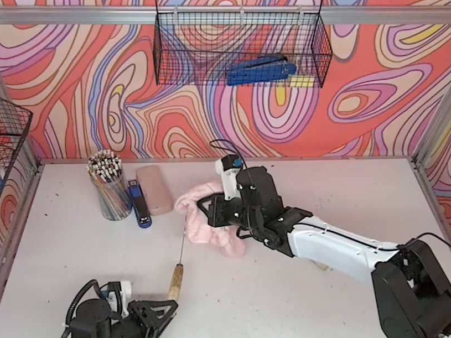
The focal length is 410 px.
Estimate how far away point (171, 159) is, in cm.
126.5
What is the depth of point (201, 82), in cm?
107.5
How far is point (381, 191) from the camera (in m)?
1.158
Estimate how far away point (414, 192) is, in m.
1.166
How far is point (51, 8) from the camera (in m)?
0.912
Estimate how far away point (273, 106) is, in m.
1.126
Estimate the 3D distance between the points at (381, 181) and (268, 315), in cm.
55.7
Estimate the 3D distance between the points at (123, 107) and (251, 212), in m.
0.574
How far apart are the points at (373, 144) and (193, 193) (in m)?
0.658
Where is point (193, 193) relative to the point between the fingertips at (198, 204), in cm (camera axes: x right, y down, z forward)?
-1.2, -2.5, -2.1
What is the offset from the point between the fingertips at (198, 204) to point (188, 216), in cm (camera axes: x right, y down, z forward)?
-2.2, 2.4, -1.3
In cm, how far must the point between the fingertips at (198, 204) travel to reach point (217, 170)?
10.8
